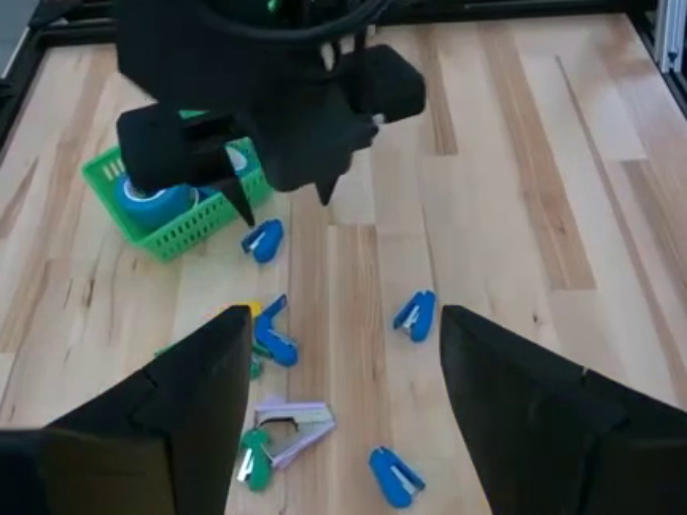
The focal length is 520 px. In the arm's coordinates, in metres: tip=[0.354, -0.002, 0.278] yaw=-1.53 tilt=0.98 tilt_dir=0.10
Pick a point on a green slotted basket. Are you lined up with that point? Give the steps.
Green slotted basket: at (201, 221)
Going straight down, the gripper lands: below the picture
Gap right in the picture ≈ -0.124 m
Gap up in the picture ≈ 0.228 m
Picture right, in the arm's axes = (cos(yaw), sin(yaw)) = (cos(-1.53), sin(-1.53)) = (0.041, -0.999)
Picture up, in the arm's axes = (-sin(yaw), cos(yaw)) = (0.999, 0.041)
Move = gap right × picture right + gap up × picture up = -0.124 × (0.041, -0.999) + 0.228 × (0.999, 0.041) = (0.223, 0.133) m
Target = tip + move = (0.354, -0.002) + (0.223, 0.133) = (0.577, 0.131) m
Distance to move = √(0.223² + 0.133²) = 0.260 m
Lined up (within 0.02 m)? 0.260 ≥ 0.02, so no
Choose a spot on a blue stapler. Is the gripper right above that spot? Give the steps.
Blue stapler: at (414, 320)
Going straight down, the gripper lands: below the picture
Gap right in the picture ≈ 0.051 m
Gap up in the picture ≈ 0.137 m
Picture right, in the arm's axes = (cos(yaw), sin(yaw)) = (cos(-1.53), sin(-1.53)) = (0.041, -0.999)
Picture up, in the arm's axes = (-sin(yaw), cos(yaw)) = (0.999, 0.041)
Move = gap right × picture right + gap up × picture up = 0.051 × (0.041, -0.999) + 0.137 × (0.999, 0.041) = (0.139, -0.045) m
Target = tip + move = (0.354, -0.002) + (0.139, -0.045) = (0.493, -0.047) m
Distance to move = √(0.139² + (-0.045)²) = 0.146 m
Lined up (within 0.02 m)? 0.146 ≥ 0.02, so no
